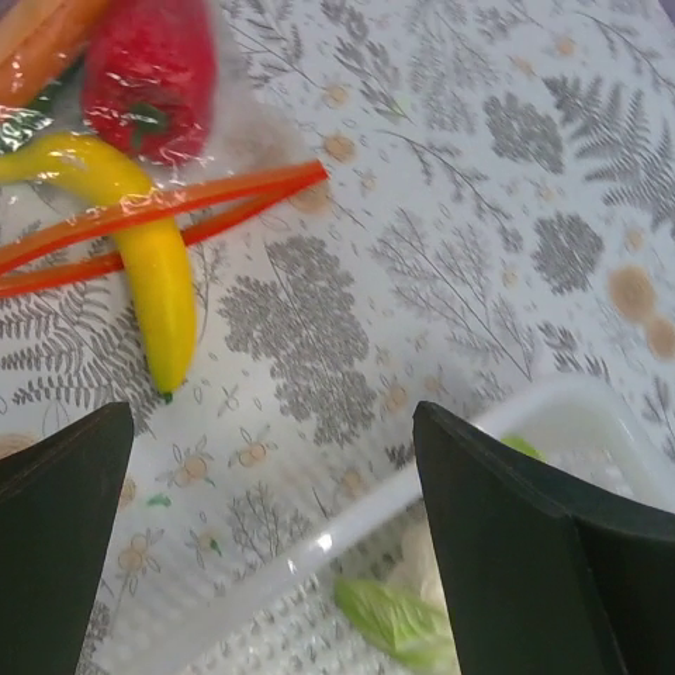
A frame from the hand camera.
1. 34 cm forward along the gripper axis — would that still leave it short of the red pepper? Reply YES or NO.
NO
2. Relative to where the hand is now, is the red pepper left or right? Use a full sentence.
To grasp the red pepper, the jaws have to slide left.
